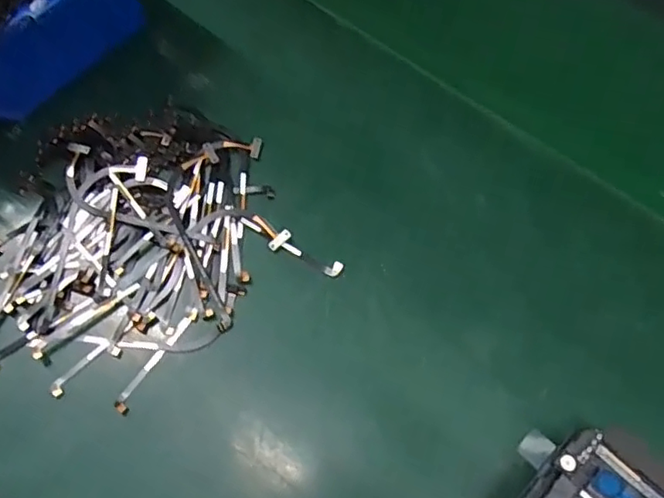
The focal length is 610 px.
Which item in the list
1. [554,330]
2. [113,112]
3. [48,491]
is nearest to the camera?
[48,491]

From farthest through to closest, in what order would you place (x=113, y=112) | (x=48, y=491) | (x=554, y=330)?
(x=113, y=112)
(x=554, y=330)
(x=48, y=491)

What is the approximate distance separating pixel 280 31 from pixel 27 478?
0.26 metres

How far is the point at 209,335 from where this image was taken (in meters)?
0.26

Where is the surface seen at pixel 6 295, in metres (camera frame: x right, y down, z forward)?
(-0.143, 0.021, 0.259)

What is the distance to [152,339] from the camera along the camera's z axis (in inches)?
10.13

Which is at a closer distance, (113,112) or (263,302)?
(263,302)

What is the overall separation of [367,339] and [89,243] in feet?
0.43

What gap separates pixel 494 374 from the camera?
256 mm

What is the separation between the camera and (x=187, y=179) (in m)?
0.28

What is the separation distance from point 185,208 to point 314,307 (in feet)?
0.25

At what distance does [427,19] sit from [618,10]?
0.335 ft

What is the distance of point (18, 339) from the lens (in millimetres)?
255

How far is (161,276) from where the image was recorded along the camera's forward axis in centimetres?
26.7

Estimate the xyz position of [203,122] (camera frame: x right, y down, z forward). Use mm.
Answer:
(-63, -62, 296)

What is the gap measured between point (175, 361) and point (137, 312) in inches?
1.10

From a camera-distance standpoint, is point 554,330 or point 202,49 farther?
point 202,49

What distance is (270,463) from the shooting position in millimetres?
237

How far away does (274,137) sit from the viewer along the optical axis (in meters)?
0.30

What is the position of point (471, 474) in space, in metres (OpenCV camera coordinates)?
(0.054, 0.087, 0.239)

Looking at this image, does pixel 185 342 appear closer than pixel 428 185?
Yes

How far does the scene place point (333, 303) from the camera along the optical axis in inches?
10.46

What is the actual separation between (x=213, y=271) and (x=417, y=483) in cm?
12.2
